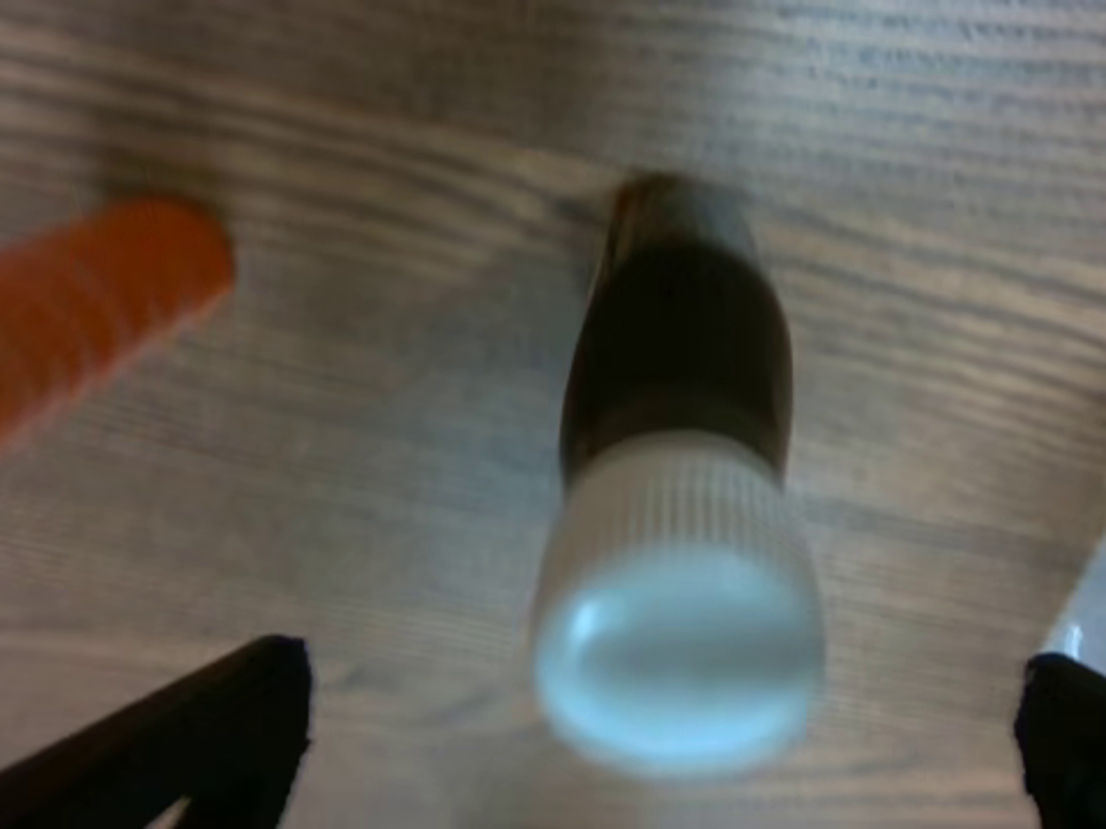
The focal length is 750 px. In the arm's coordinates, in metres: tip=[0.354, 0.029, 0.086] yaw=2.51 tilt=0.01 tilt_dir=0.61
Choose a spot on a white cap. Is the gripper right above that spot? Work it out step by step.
White cap: pixel (676, 632)
Spot straight below the gripper: (661, 378)
Error right in the picture ≈ 0.003 m
Error up in the picture ≈ 0.025 m, after correcting for the viewing angle (in raw pixels, the point is below the landing spot)
Picture right, in the arm's axes = (cos(yaw), sin(yaw)) = (cos(2.51), sin(2.51)) = (-0.807, 0.590)
Picture up, in the arm's axes = (-sin(yaw), cos(yaw)) = (-0.590, -0.807)
Move = error right × picture right + error up × picture up = 0.003 × (-0.807, 0.590) + 0.025 × (-0.590, -0.807) = (-0.017, -0.018) m
New position = tip + move = (0.354, 0.029) + (-0.017, -0.018) = (0.337, 0.011) m
Length of the move = √((-0.017)² + (-0.018)²) = 0.025 m
Lined up (within 0.02 m)? 0.025 ≥ 0.02, so no
